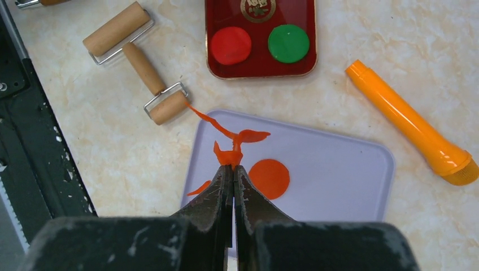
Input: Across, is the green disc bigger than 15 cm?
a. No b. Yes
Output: a.
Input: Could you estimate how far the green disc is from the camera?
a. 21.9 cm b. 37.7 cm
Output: b.
